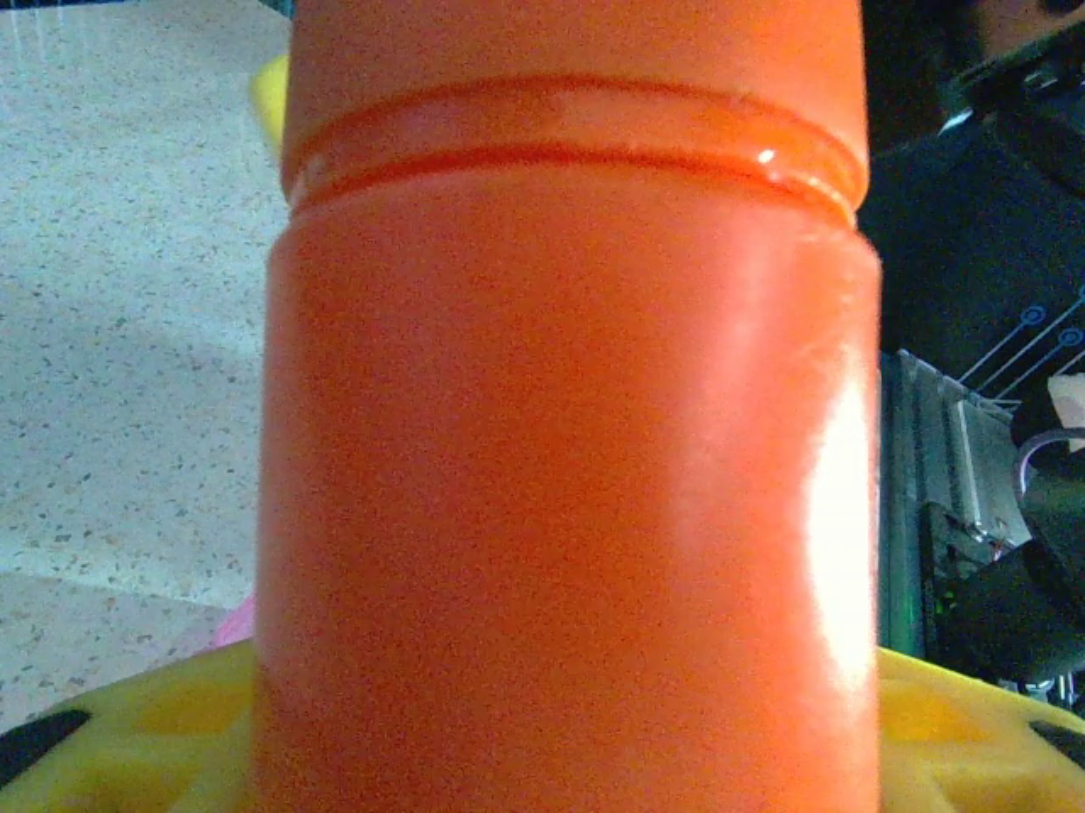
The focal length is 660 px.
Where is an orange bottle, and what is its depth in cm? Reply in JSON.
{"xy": [560, 508], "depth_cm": 4.6}
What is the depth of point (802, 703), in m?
0.049
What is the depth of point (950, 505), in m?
0.481
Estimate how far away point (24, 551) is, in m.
0.237
